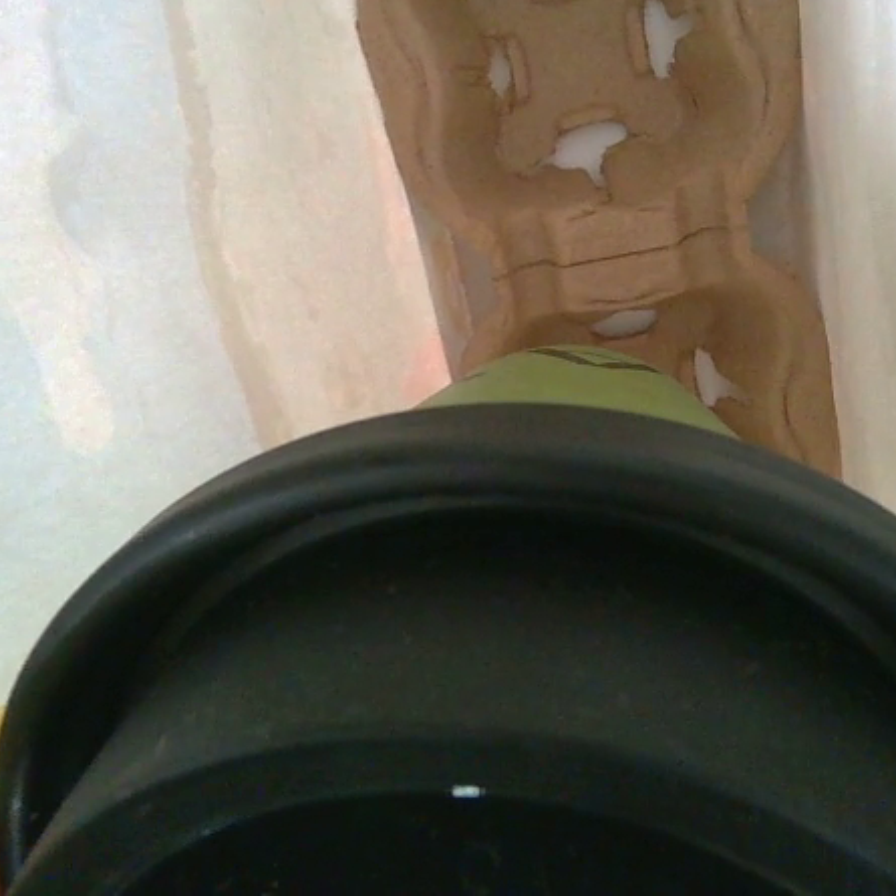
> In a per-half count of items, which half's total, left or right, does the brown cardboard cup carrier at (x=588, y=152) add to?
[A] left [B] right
[B] right
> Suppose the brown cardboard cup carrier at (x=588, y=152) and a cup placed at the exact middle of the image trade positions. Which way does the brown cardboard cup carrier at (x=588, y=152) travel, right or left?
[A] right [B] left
[B] left
